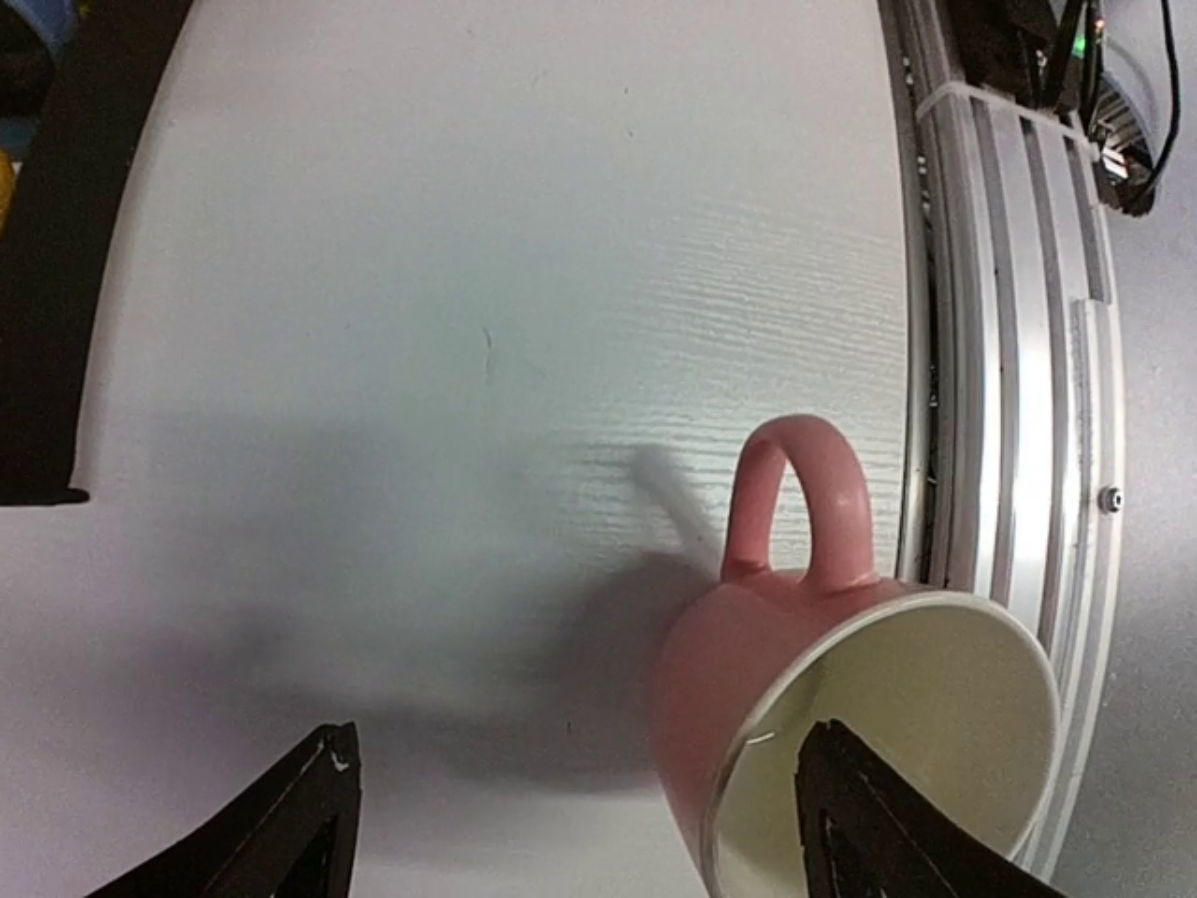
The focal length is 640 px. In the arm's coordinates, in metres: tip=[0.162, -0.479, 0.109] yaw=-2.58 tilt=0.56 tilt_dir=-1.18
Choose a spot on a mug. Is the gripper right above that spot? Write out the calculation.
Mug: at (937, 678)
Going straight down, the gripper lands at: (546, 644)
Error right in the picture ≈ 0.089 m
Error up in the picture ≈ 0.000 m
Picture right, in the arm's axes = (cos(yaw), sin(yaw)) = (cos(-2.58), sin(-2.58)) = (-0.846, -0.533)
Picture up, in the arm's axes = (-sin(yaw), cos(yaw)) = (0.533, -0.846)
Move = error right × picture right + error up × picture up = 0.089 × (-0.846, -0.533) + 0.000 × (0.533, -0.846) = (-0.075, -0.047) m
Target = tip + move = (0.162, -0.479) + (-0.075, -0.047) = (0.087, -0.526) m
Distance to move = √((-0.075)² + (-0.047)²) = 0.089 m
Lined up (within 0.02 m)? 0.089 ≥ 0.02, so no
